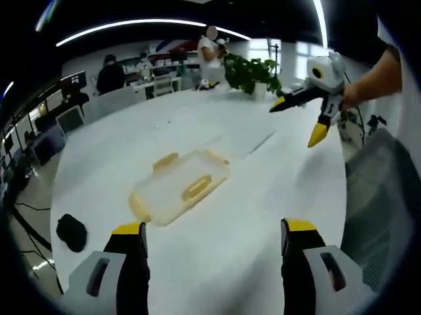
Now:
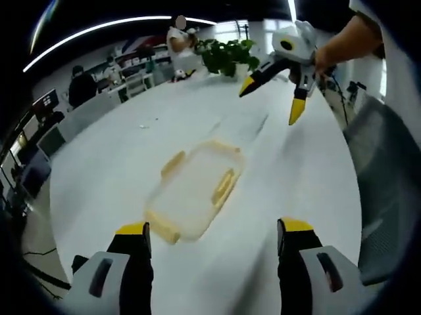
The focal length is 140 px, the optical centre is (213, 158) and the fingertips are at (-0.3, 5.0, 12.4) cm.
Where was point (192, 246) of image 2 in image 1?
[160, 230]
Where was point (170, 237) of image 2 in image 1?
[142, 217]
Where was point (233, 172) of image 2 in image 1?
[210, 178]
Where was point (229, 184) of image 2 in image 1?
[205, 188]
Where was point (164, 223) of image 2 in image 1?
[142, 205]
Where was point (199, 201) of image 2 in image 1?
[176, 196]
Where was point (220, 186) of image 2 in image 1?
[192, 187]
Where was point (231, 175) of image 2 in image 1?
[208, 180]
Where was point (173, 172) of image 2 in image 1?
[164, 168]
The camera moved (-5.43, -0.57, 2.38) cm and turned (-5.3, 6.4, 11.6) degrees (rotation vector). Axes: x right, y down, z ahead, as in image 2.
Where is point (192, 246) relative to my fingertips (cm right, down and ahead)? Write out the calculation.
Match in image 1: (160, 230)
Lens distortion: too large to triangulate
Depth by eye ≈ 15.2 cm
Right of the camera ≈ -2.8 cm
Down from the camera ≈ 11.4 cm
Offset = (right, down, depth) − fingertips = (-2.8, 11.4, 15.2) − (-0.3, 5.0, 12.4) = (-2.5, 6.4, 2.8) cm
If I closed now, would that point be between the fingertips? no
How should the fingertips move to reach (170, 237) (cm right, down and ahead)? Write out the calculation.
Match in image 1: (142, 217)
Lens distortion: too large to triangulate
Depth by eye ≈ 15.6 cm
Right of the camera ≈ -5.7 cm
Down from the camera ≈ 10.4 cm
Offset = (right, down, depth) − fingertips = (-5.7, 10.4, 15.6) − (-0.3, 5.0, 12.4) = (-5.4, 5.4, 3.2) cm
If I closed now, would that point be between the fingertips? no
